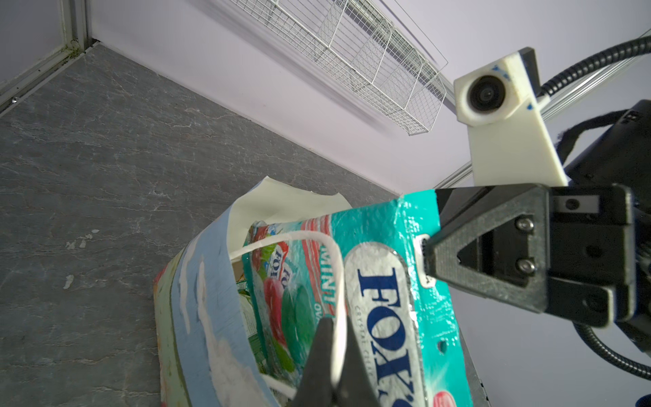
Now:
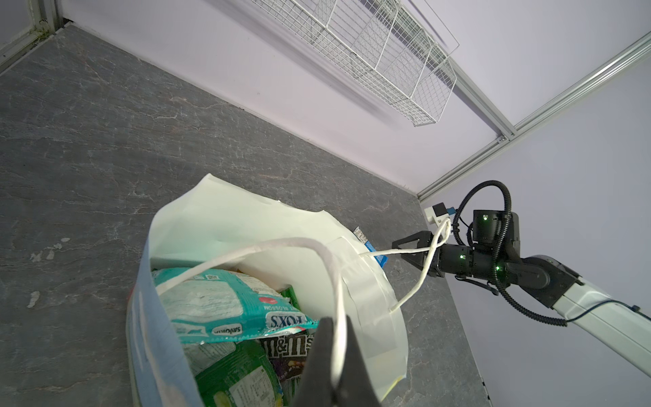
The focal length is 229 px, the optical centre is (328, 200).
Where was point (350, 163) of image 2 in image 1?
[349, 171]
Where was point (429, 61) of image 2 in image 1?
[421, 76]
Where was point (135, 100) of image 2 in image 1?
[154, 110]
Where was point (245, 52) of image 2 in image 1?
[253, 68]
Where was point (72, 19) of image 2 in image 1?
[100, 39]
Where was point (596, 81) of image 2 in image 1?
[575, 95]
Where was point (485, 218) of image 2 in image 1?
moved
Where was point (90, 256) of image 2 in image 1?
[116, 247]
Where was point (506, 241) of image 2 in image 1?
moved
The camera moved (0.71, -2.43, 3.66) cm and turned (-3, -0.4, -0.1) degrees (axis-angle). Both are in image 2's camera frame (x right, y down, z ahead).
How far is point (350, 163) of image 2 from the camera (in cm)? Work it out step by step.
Match in image 1: (349, 171)
Lens distortion: small
Without the rotation = (349, 171) rotated by (3, 0.4, 0.1) degrees = (351, 159)
Parallax in y = 159 - 163 = -4 px, too small to triangulate
Depth by eye ≈ 80.1 cm
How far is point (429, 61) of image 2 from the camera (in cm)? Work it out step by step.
Match in image 1: (421, 76)
Lens distortion: small, but non-square pixels can throw off triangulation
Depth by eye ≈ 58.1 cm
